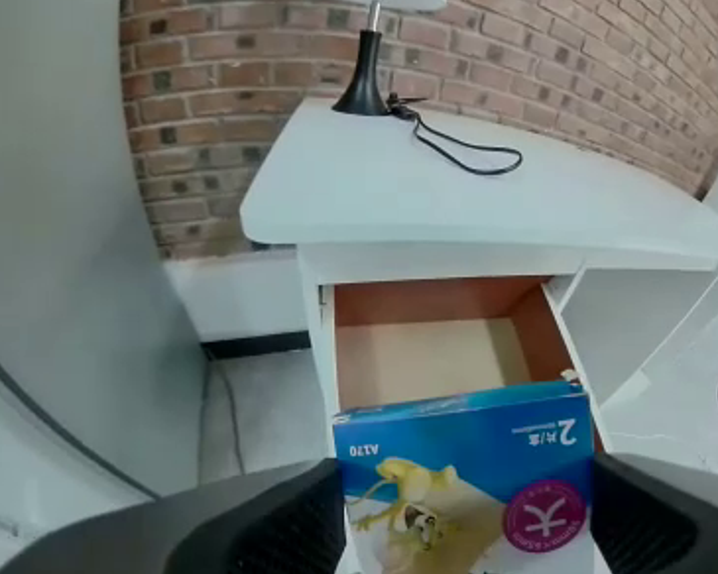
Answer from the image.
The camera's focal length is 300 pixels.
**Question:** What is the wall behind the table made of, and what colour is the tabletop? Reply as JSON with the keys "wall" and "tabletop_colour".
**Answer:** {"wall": "brick", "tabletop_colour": "white"}

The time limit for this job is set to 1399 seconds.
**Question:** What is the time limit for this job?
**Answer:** 1399 seconds

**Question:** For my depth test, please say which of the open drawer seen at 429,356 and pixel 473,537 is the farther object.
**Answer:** the open drawer seen at 429,356

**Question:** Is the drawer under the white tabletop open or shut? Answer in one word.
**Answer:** Open

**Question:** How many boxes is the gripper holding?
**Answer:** The gripper is holding one box.

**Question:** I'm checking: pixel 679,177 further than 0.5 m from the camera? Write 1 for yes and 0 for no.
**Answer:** 1

